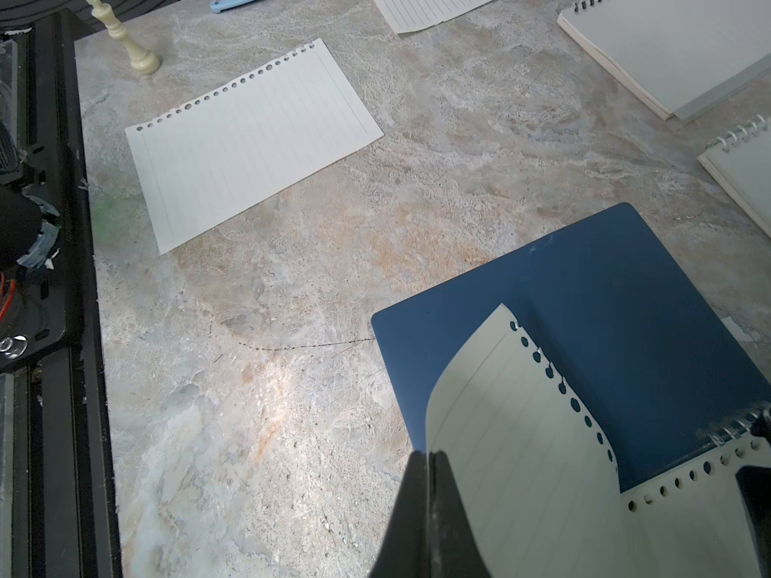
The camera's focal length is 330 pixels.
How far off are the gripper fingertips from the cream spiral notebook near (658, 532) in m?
0.174 m

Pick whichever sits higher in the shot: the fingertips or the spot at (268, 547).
the fingertips

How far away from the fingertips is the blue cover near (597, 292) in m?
0.188 m

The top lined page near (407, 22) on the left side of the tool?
yep

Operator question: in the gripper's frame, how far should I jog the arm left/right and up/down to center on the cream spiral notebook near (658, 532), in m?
0.131 m right, then 0.106 m down

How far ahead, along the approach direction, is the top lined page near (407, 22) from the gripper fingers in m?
0.360 m

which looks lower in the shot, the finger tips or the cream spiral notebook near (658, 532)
the cream spiral notebook near (658, 532)

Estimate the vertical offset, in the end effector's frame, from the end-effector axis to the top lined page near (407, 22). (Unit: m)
0.166 m up

